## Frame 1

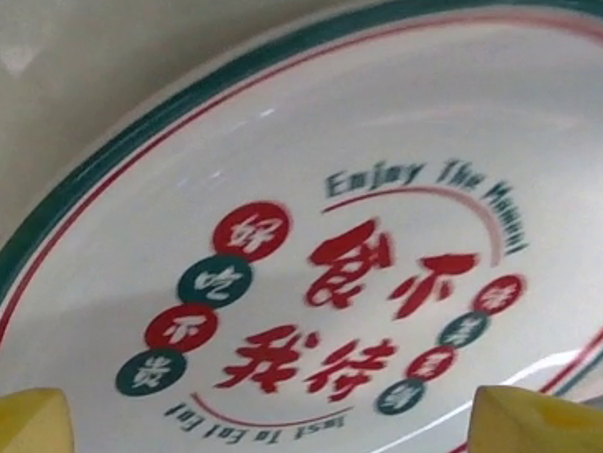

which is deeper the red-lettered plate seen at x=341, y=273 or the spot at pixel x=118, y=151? the red-lettered plate seen at x=341, y=273
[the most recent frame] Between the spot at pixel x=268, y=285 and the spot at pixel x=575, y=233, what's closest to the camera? the spot at pixel x=268, y=285
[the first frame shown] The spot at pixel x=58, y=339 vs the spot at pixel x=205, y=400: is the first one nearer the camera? yep
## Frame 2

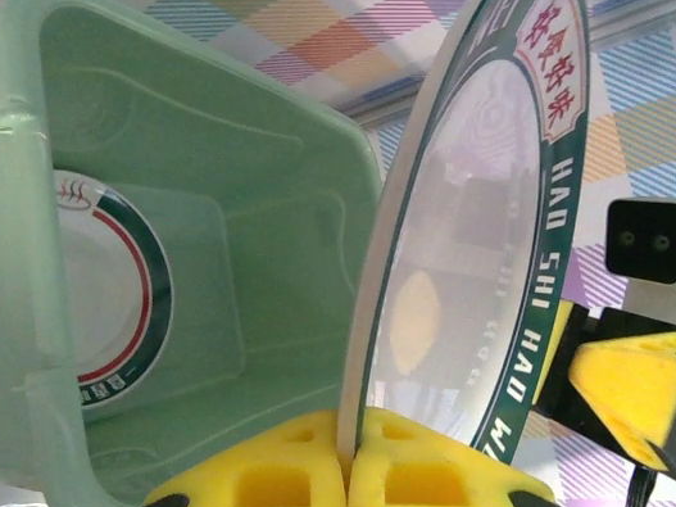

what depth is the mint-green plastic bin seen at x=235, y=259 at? 57.5cm
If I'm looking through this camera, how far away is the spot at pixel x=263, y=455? 7.3cm
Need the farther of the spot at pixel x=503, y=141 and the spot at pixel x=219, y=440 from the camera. the spot at pixel x=219, y=440
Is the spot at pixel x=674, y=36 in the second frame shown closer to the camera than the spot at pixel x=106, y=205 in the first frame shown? nope
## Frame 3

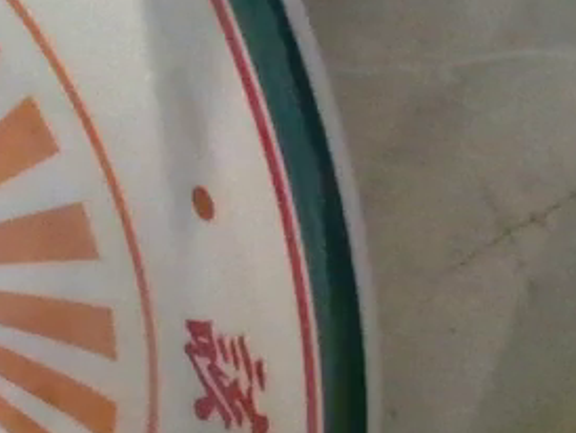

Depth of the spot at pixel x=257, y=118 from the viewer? 7.1cm
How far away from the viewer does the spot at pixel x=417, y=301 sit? 8.0cm
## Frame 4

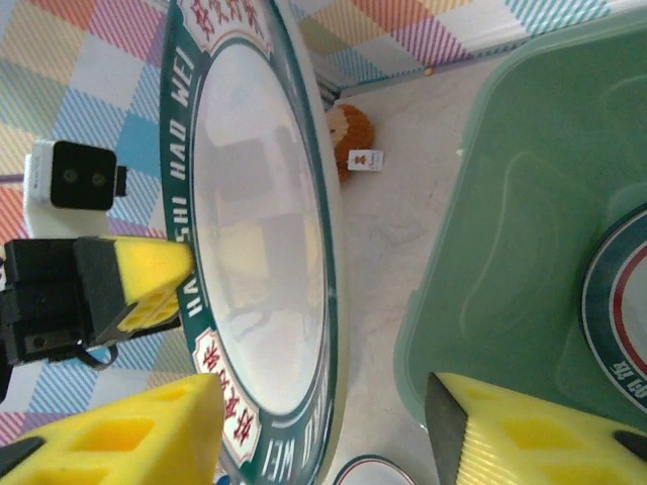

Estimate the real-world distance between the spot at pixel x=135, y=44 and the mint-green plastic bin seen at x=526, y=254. 65.4cm
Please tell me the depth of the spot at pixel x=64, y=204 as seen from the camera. 23.8cm
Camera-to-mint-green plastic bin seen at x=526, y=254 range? 30.9cm
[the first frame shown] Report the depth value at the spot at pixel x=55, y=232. 9.9cm
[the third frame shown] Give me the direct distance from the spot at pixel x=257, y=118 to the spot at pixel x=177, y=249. 1.9cm
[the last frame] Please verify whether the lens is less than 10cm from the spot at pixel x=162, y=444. yep
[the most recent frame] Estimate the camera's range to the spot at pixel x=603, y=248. 32.8cm
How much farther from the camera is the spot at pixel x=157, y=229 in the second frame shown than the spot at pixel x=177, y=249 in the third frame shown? 40.9cm
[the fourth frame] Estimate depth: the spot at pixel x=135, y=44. 63.8cm
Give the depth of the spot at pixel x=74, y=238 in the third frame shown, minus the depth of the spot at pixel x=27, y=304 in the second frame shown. -10.6cm
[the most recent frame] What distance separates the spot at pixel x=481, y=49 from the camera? 53.4cm
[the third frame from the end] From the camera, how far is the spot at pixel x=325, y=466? 6.9cm
